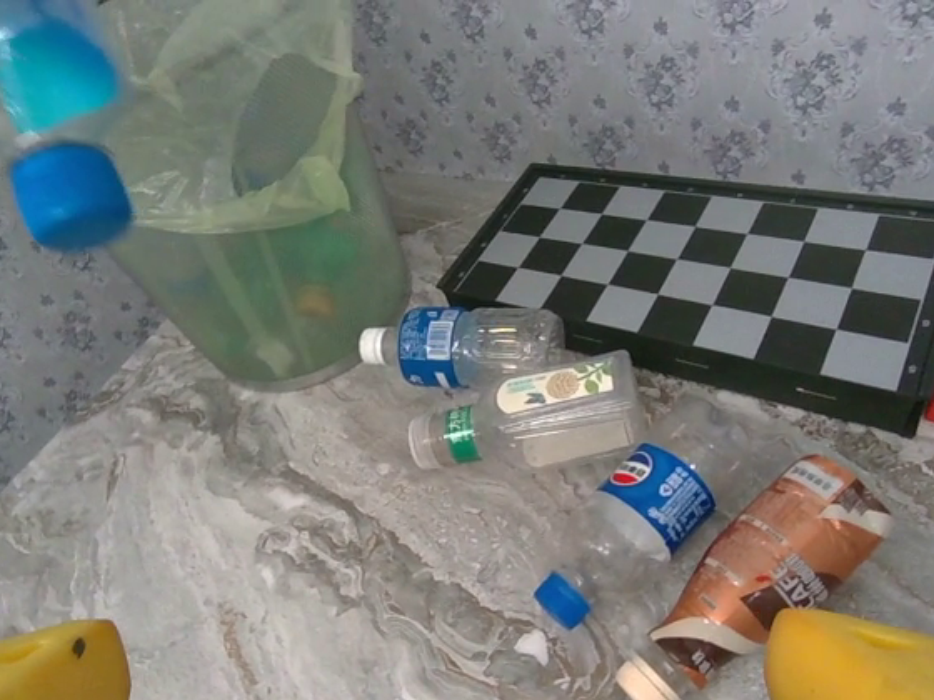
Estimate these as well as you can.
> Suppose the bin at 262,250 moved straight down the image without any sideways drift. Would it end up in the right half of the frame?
no
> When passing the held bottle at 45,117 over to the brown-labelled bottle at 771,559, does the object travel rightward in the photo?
yes
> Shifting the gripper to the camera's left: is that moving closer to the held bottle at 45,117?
yes
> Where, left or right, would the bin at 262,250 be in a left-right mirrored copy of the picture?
right
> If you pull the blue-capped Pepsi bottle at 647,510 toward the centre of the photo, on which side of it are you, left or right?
left
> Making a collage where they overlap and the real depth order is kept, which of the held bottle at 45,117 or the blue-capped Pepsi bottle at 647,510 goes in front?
the held bottle
